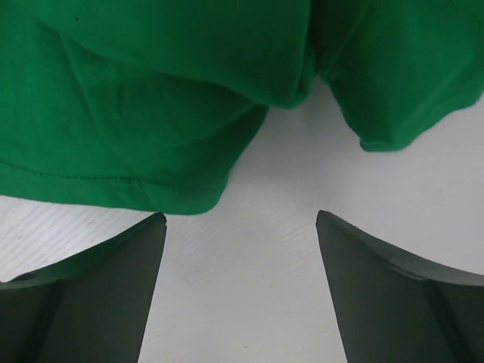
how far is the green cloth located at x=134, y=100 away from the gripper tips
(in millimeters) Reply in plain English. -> Distance from the fingertips to the green cloth located at x=134, y=100: 75mm.
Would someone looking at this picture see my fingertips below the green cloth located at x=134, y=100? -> Yes.
